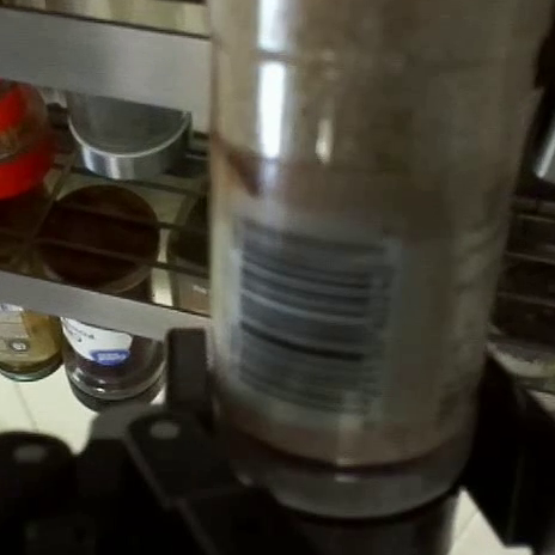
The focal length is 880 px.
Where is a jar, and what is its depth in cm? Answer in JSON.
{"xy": [369, 170], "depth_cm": 11.0}
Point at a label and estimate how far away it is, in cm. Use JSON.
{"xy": [308, 319], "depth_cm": 12.2}
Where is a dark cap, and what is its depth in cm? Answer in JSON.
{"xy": [392, 548], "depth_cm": 13.4}
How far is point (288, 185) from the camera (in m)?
0.114
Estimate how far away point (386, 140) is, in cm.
10.8
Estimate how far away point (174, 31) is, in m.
0.208
